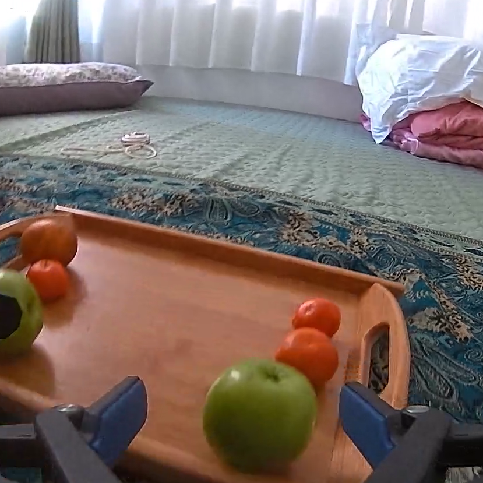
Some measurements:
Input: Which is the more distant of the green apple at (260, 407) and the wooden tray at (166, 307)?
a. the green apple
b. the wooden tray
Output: b
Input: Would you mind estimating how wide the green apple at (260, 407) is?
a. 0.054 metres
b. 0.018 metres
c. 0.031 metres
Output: a
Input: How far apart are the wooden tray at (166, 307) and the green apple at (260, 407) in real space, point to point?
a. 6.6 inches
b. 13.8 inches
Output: a
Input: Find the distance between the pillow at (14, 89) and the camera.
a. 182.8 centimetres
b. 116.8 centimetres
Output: b
